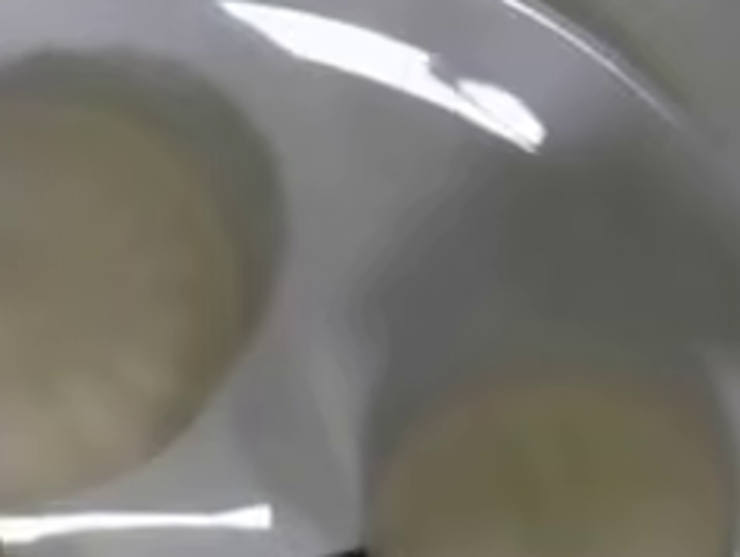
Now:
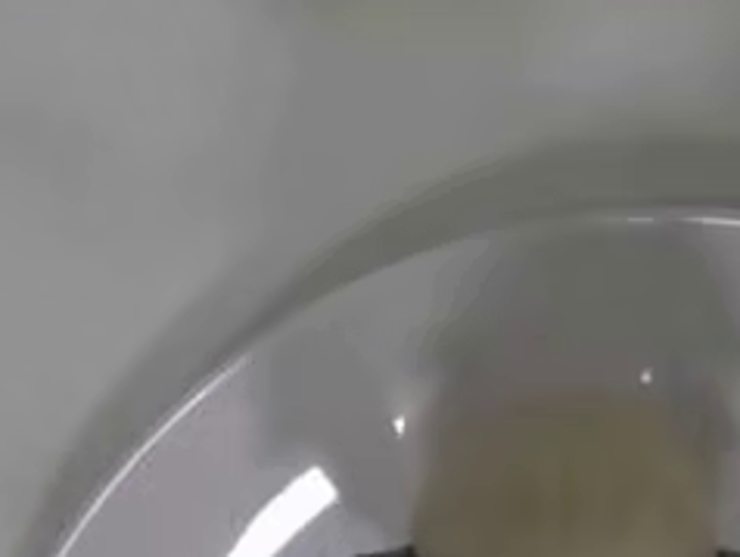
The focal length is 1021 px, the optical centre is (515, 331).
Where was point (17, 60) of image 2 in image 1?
out of view
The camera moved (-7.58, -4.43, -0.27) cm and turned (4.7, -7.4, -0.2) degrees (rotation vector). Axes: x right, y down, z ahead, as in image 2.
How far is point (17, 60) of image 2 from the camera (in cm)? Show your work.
Same point in image 1: out of view, so can't triangulate
Estimated depth ≈ 24.8 cm
